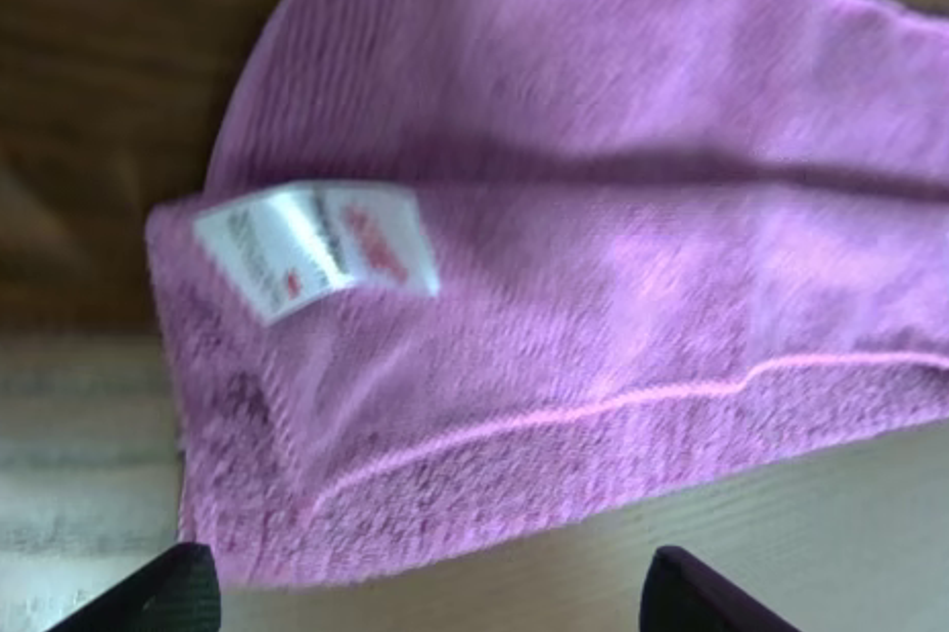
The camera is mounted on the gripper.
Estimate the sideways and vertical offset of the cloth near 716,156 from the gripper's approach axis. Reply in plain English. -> The alignment correction needed for the cloth near 716,156 in the tool frame is 3.1 inches to the right and 1.5 inches up.
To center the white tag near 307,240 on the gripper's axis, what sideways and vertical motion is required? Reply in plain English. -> Aligning the claw with the white tag near 307,240 in the gripper frame takes 0.8 inches to the left and 1.5 inches up.
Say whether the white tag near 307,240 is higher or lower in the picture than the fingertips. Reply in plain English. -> The white tag near 307,240 is higher in the picture.
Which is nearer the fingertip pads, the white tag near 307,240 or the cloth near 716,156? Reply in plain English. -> Of the white tag near 307,240 and the cloth near 716,156, the one with less distance to the fingertips is the white tag.
